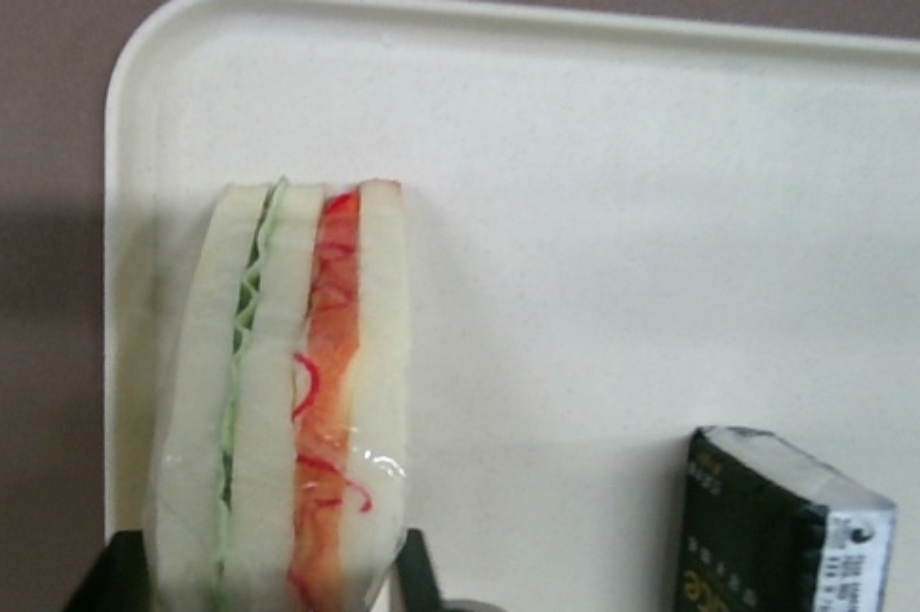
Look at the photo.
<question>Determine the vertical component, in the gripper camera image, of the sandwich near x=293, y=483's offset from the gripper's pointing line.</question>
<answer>Up: 2.4cm.</answer>
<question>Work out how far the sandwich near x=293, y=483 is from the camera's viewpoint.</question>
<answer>Approximately 14.1cm.</answer>
